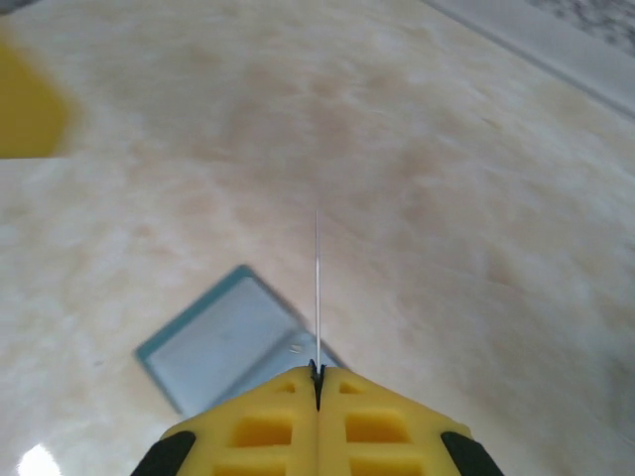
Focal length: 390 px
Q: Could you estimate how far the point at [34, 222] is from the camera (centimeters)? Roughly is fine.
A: 34cm
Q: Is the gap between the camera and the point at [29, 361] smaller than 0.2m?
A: no
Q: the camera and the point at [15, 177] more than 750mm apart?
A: no
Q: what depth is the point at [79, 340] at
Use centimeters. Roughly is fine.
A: 29cm
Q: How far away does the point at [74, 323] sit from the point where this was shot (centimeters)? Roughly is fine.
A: 30cm
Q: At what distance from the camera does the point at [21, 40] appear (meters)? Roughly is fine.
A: 0.44m
